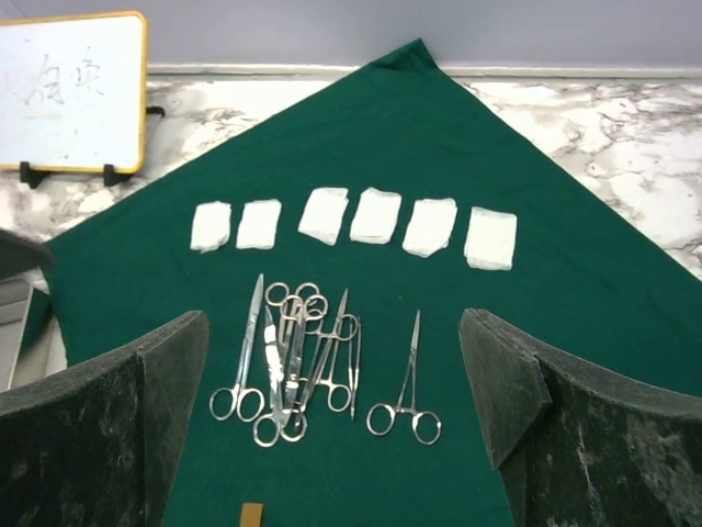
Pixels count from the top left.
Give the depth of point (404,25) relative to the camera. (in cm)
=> 58 cm
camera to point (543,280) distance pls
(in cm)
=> 43 cm
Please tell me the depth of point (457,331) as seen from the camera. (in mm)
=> 422 mm
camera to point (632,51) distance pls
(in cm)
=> 54 cm
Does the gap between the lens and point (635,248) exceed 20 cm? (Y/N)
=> Y
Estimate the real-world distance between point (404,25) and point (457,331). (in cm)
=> 42 cm
